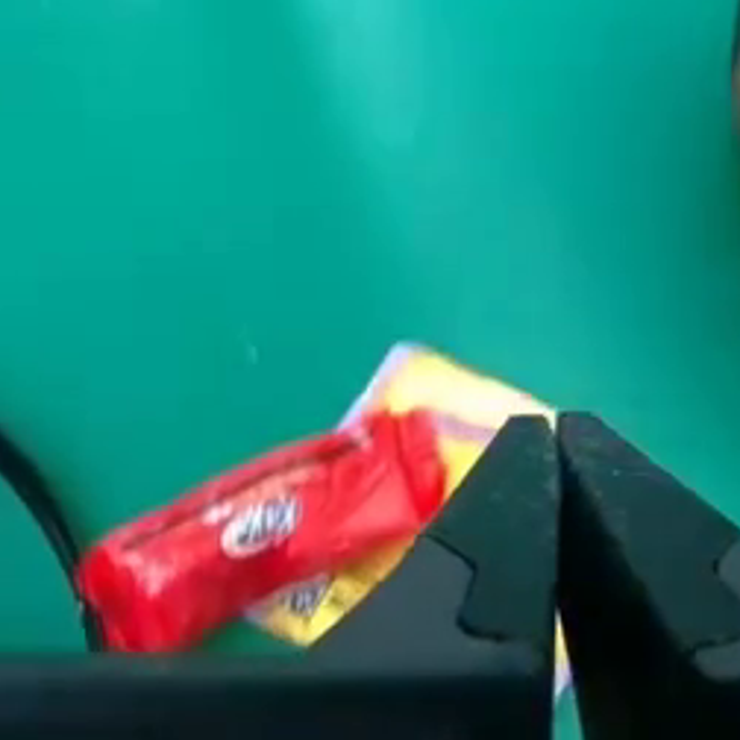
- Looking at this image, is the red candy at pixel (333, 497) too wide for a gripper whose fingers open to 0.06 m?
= no
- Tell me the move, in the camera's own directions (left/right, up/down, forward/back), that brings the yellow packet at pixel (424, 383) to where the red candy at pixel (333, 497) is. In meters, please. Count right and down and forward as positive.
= [-0.019, 0.022, -0.041]
